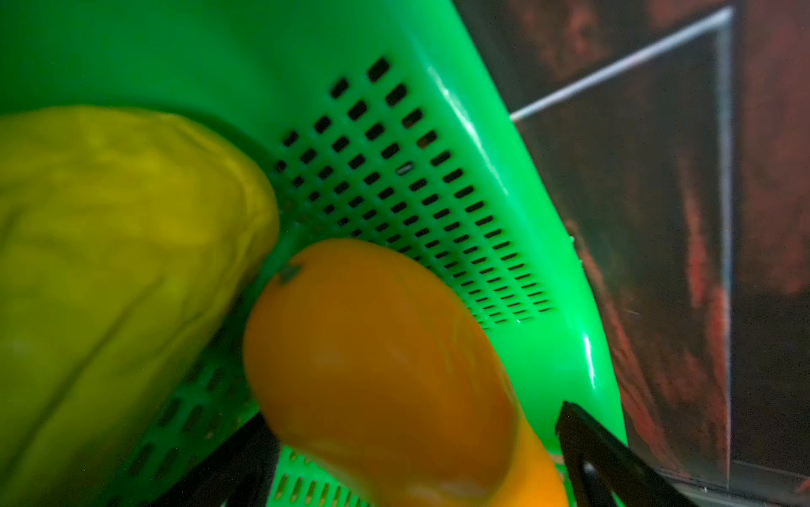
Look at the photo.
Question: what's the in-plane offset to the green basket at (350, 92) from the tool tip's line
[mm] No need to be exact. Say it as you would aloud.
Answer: Left by eighteen millimetres, up by ninety-one millimetres

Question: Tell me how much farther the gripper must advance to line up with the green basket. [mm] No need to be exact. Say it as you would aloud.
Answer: Twenty-six millimetres

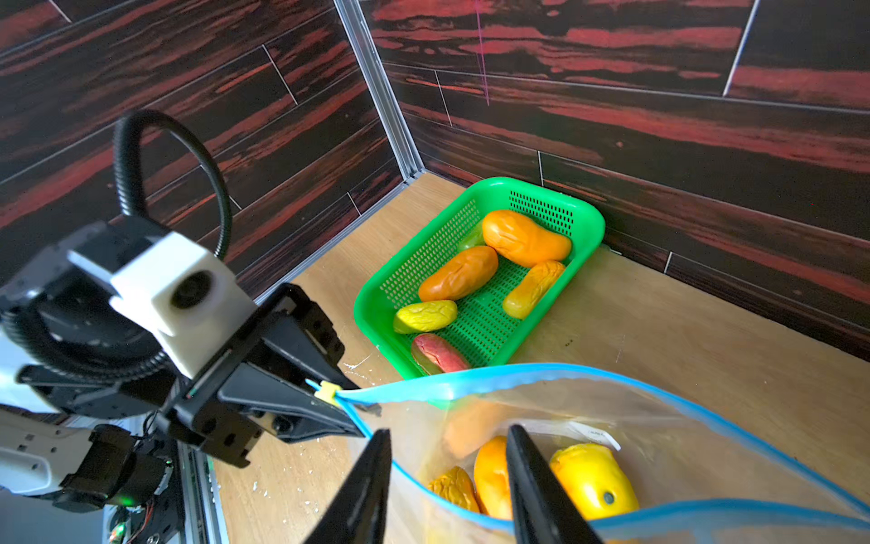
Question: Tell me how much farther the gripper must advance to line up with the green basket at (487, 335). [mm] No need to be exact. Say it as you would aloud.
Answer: Three hundred thirty-five millimetres

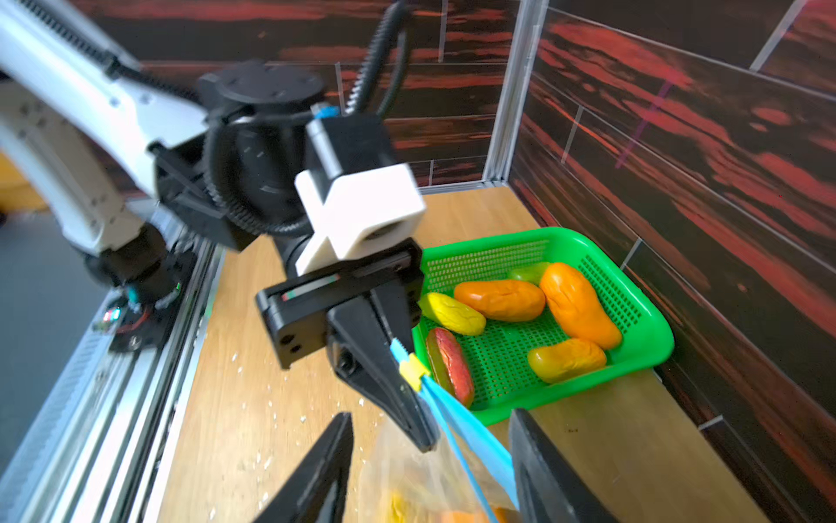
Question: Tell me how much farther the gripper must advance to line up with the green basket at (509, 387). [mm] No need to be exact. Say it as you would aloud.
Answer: Two hundred fifty-five millimetres

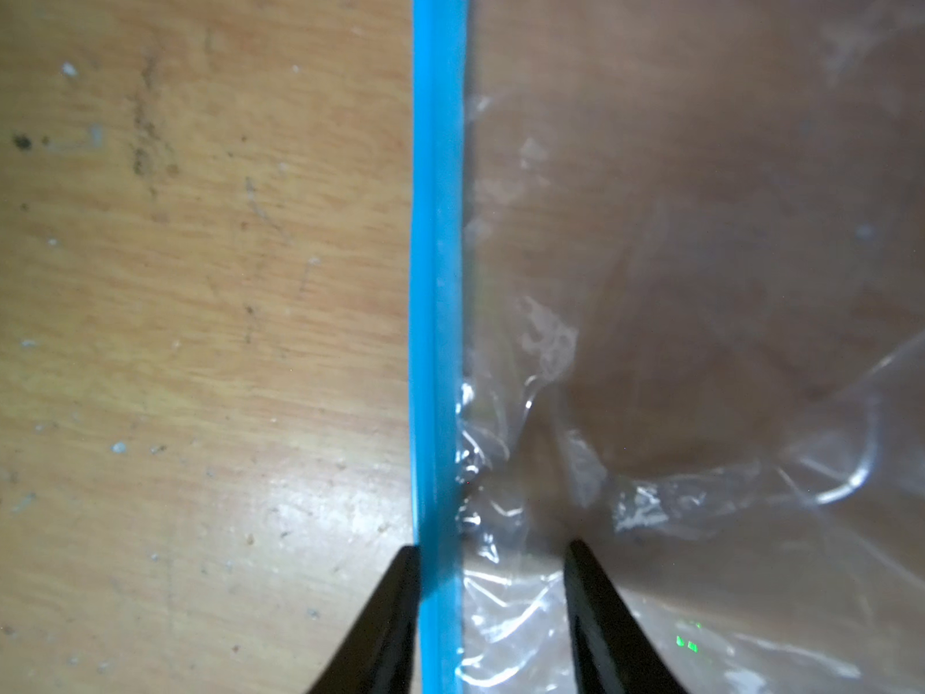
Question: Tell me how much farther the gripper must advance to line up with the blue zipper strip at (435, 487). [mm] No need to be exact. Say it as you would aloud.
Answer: Seven millimetres

